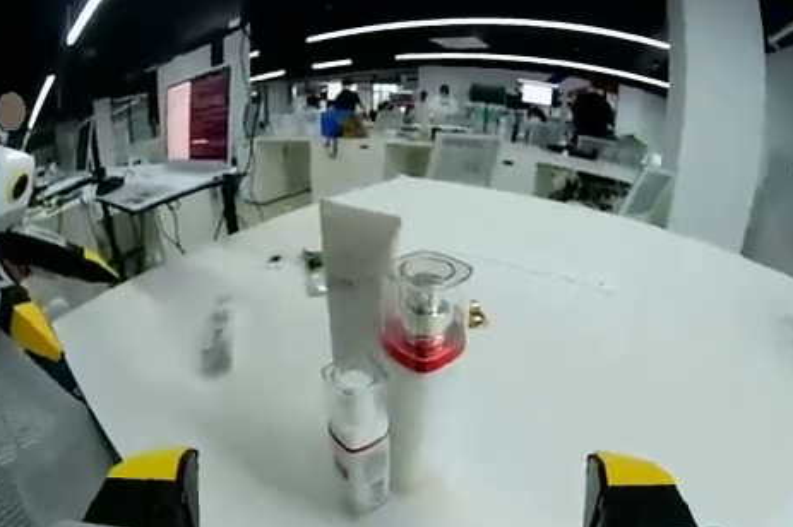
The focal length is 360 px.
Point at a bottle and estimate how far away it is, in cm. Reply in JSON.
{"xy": [357, 413], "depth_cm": 17.1}
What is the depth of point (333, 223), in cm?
20.5
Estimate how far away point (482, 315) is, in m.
0.45
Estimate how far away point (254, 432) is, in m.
0.28
